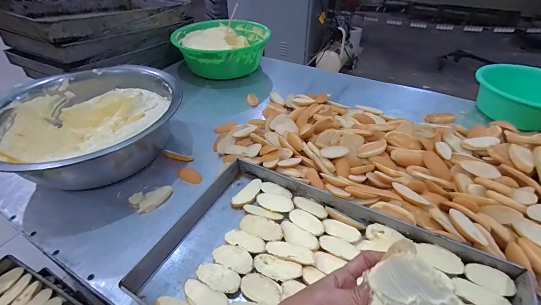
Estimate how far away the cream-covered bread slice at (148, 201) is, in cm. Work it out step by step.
Edge pixels: (128, 201), (173, 190)
Actual span ≈ 11.3 cm
Apparent span = sqrt((173 - 128)^2 + (201 - 190)^2) = 46 px
Focal length ≈ 260 px
Depth = focal length * actual span / apparent span = 260 * 11.3 / 46 = 63.9 cm
